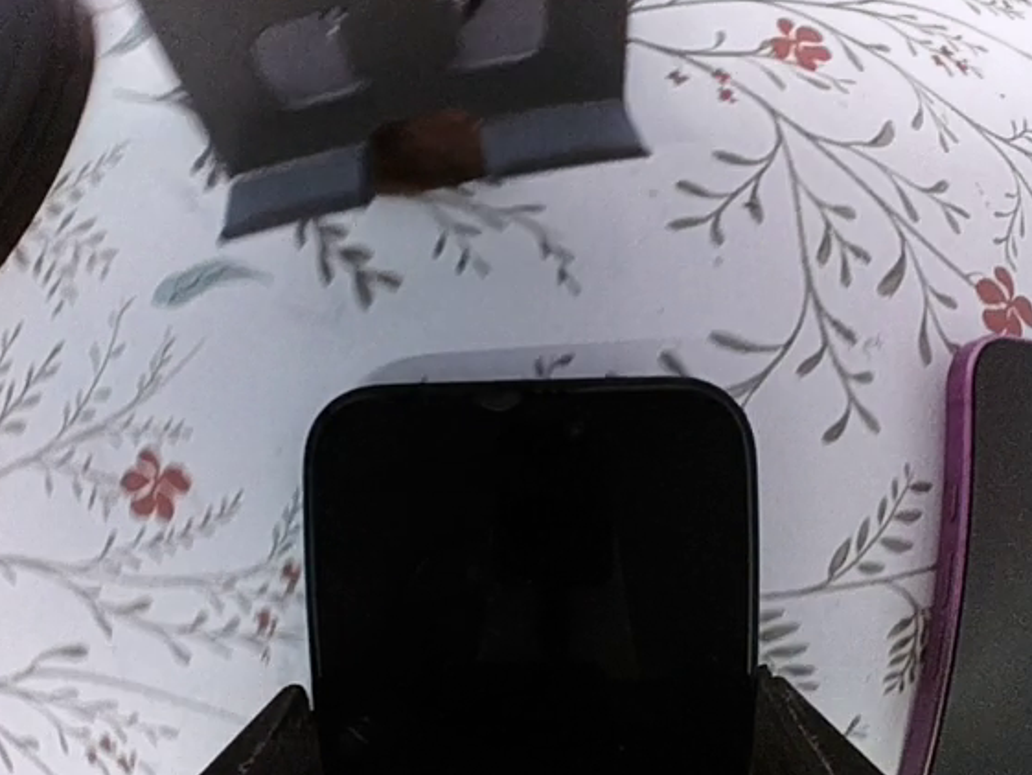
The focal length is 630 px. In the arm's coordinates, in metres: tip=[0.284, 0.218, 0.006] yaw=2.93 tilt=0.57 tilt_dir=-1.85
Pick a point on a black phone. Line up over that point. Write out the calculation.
Black phone: at (528, 569)
Where the gripper would land: (534, 720)
Error right in the picture ≈ 0.000 m
Error up in the picture ≈ 0.025 m
Picture right, in the arm's axes = (cos(yaw), sin(yaw)) = (cos(2.93), sin(2.93)) = (-0.978, 0.210)
Picture up, in the arm's axes = (-sin(yaw), cos(yaw)) = (-0.210, -0.978)
Move = error right × picture right + error up × picture up = 0.000 × (-0.978, 0.210) + 0.025 × (-0.210, -0.978) = (-0.005, -0.024) m
Target = tip + move = (0.284, 0.218) + (-0.005, -0.024) = (0.279, 0.194) m
Distance to move = √((-0.005)² + (-0.024)²) = 0.025 m
Already lined up (within 0.02 m)? 0.025 ≥ 0.02, so no
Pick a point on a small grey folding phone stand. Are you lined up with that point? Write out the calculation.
Small grey folding phone stand: at (424, 72)
Where the gripper would land: (534, 720)
Error right in the picture ≈ -0.015 m
Error up in the picture ≈ 0.098 m
Picture right, in the arm's axes = (cos(yaw), sin(yaw)) = (cos(2.93), sin(2.93)) = (-0.978, 0.210)
Picture up, in the arm's axes = (-sin(yaw), cos(yaw)) = (-0.210, -0.978)
Move = error right × picture right + error up × picture up = -0.015 × (-0.978, 0.210) + 0.098 × (-0.210, -0.978) = (-0.006, -0.099) m
Target = tip + move = (0.284, 0.218) + (-0.006, -0.099) = (0.278, 0.119) m
Distance to move = √((-0.006)² + (-0.099)²) = 0.099 m
Lined up (within 0.02 m)? 0.099 ≥ 0.02, so no
